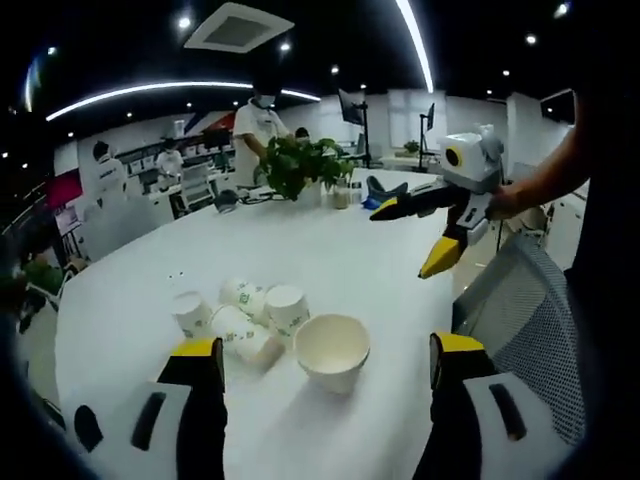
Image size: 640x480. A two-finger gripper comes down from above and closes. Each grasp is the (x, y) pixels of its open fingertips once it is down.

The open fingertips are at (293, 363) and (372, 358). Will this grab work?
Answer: Yes

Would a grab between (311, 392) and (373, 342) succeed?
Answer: Yes

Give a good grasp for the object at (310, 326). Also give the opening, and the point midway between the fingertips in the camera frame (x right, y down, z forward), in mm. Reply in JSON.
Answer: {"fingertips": [[291, 362], [374, 357]], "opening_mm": 90, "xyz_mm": [8, 131, 201]}

